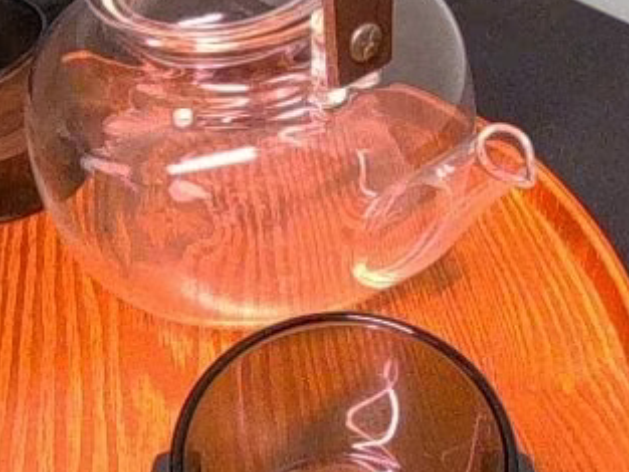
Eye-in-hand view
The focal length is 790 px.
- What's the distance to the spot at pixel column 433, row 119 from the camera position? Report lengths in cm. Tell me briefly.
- It's roughly 21.6 cm from the lens.
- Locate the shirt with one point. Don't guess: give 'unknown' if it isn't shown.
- unknown
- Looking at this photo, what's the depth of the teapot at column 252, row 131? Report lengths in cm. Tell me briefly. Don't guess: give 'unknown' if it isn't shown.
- Depth: 20.6 cm.
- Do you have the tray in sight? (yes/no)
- yes
